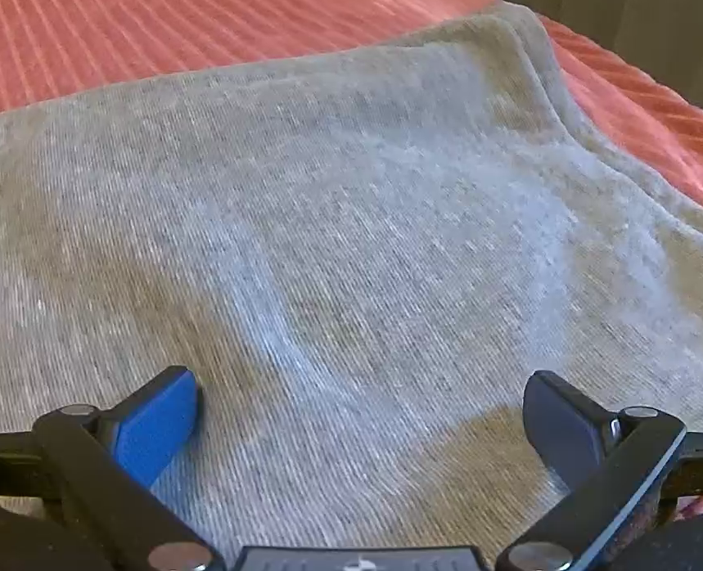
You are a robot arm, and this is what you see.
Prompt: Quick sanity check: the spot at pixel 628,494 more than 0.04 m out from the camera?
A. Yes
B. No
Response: A. Yes

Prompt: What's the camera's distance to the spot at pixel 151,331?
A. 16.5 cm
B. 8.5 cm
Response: A. 16.5 cm

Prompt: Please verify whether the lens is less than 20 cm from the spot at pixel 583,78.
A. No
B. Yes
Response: A. No

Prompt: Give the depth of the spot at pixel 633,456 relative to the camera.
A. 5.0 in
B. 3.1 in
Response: B. 3.1 in

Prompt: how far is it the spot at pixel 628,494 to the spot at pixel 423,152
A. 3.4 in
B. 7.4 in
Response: B. 7.4 in

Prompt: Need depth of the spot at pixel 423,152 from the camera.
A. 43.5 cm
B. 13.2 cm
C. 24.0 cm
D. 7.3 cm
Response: C. 24.0 cm

